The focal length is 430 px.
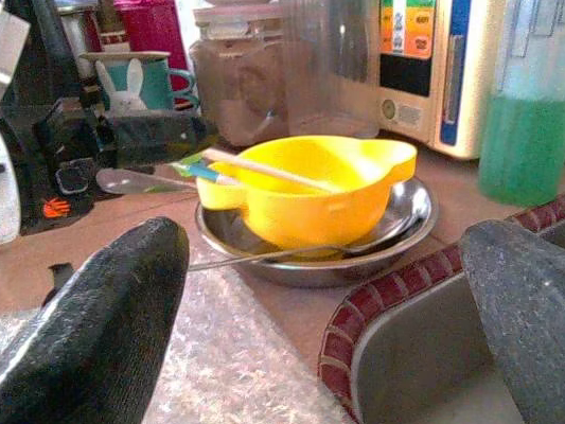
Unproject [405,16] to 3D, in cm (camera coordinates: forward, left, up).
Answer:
(36.6, -10.7, 17.0)

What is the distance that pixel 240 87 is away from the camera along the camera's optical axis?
0.430m

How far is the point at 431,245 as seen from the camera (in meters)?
0.286

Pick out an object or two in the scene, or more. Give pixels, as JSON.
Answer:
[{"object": "bowl", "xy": [300, 192]}]

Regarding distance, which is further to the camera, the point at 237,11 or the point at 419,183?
the point at 237,11

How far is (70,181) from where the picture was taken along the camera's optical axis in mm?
203

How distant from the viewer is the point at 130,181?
0.730 ft

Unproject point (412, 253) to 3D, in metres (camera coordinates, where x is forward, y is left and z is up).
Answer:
(0.279, -0.086, -0.028)

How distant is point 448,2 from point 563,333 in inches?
12.96

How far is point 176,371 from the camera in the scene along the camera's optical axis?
188 mm

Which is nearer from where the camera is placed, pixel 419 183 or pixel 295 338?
pixel 295 338

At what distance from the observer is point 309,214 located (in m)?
0.242

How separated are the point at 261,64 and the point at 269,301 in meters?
0.268

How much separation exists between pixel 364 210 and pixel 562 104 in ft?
0.535

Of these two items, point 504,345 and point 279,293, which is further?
point 279,293

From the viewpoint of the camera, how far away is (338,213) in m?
0.243

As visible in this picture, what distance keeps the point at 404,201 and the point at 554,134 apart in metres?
0.120

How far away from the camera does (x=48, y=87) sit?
393mm
